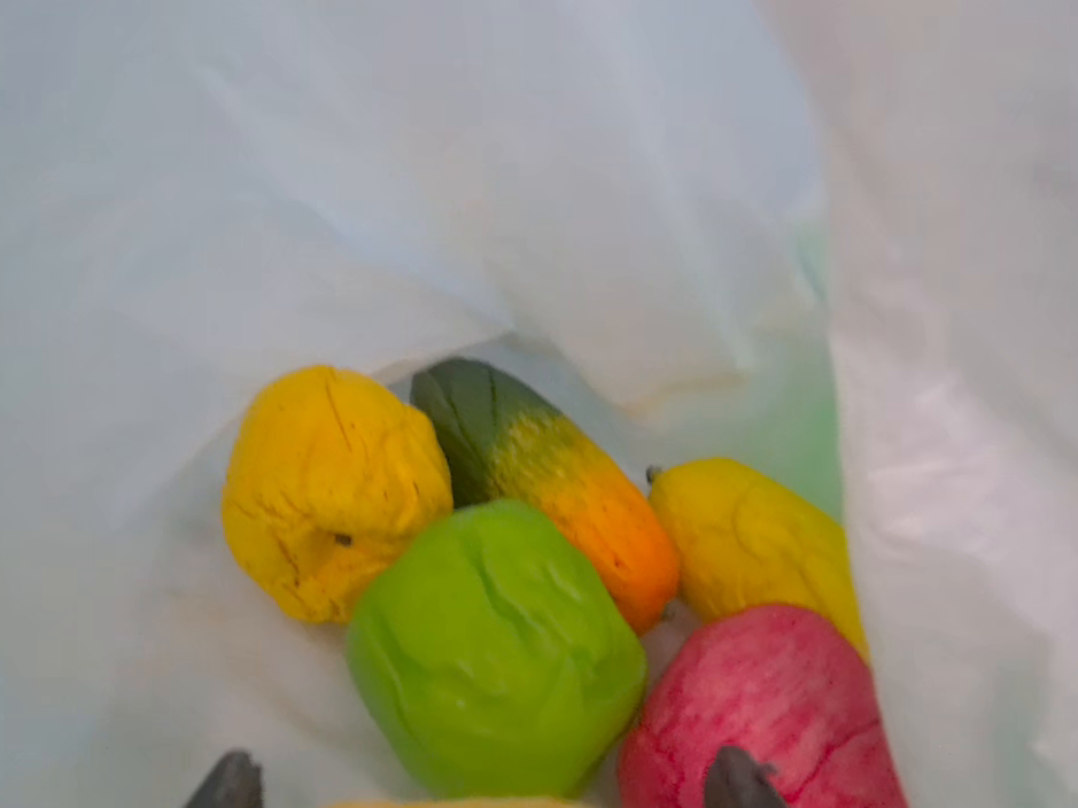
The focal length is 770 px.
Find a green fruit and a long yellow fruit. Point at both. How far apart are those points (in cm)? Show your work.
Green fruit: pixel (496, 663), depth ≈ 18.1 cm
Long yellow fruit: pixel (757, 538), depth ≈ 21.8 cm
Difference across the image ≈ 7.7 cm
Depth difference = 21.8 − 18.1 = 3.7 cm
Straight-line distance = √(difference across the image² + depth difference²) = √(7.7² + 3.7²) = 8.5 cm
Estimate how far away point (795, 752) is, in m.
0.168
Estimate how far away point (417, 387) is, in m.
0.279
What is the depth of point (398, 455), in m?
0.231
